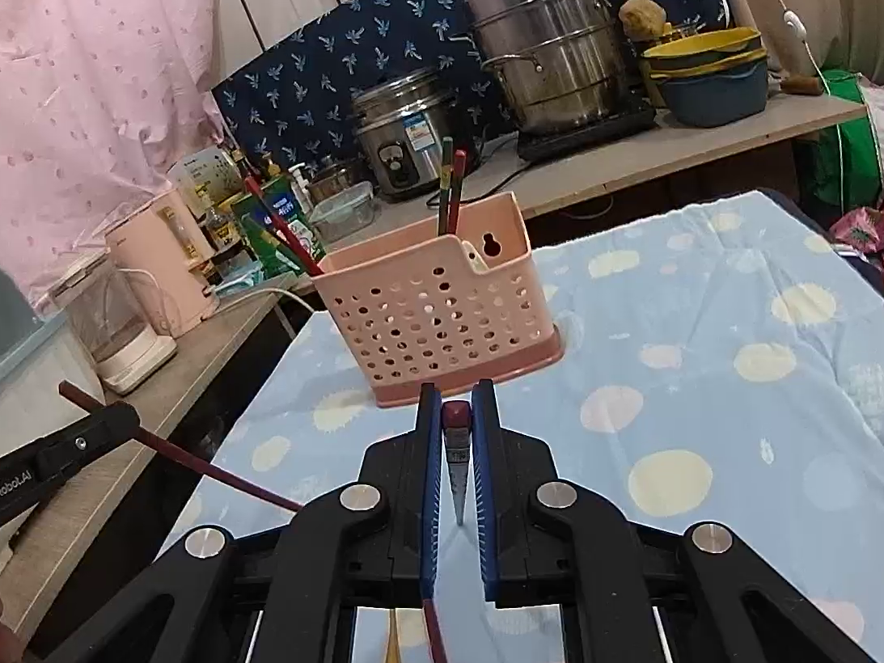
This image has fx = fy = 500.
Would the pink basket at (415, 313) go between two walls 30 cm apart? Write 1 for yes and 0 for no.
1

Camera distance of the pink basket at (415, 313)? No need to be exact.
17 in

